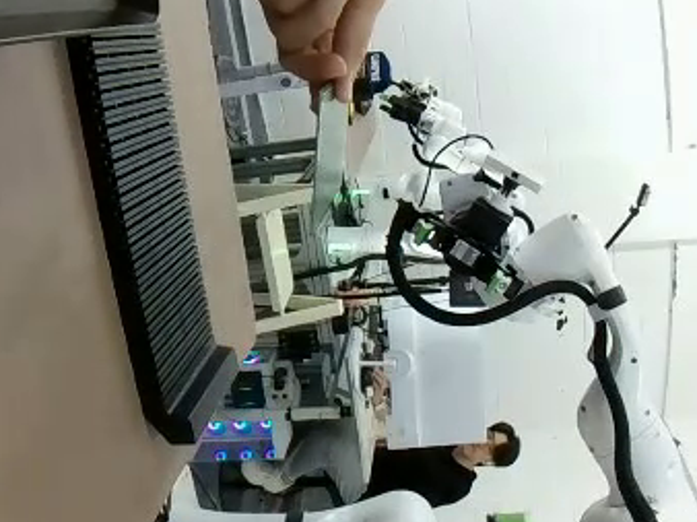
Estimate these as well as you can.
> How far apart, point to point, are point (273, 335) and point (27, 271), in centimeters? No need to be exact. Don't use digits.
two hundred thirty-four centimetres
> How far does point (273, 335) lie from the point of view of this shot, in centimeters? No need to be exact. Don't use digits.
two hundred eighty-four centimetres
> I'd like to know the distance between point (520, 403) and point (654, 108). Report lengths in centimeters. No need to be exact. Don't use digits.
two hundred five centimetres
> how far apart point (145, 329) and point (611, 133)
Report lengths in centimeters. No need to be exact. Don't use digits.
four hundred eight centimetres
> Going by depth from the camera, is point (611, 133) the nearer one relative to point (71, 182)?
no
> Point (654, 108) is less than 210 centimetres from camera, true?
no
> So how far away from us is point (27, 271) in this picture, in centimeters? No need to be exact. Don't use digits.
fifty-two centimetres
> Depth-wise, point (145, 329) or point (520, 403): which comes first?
point (145, 329)
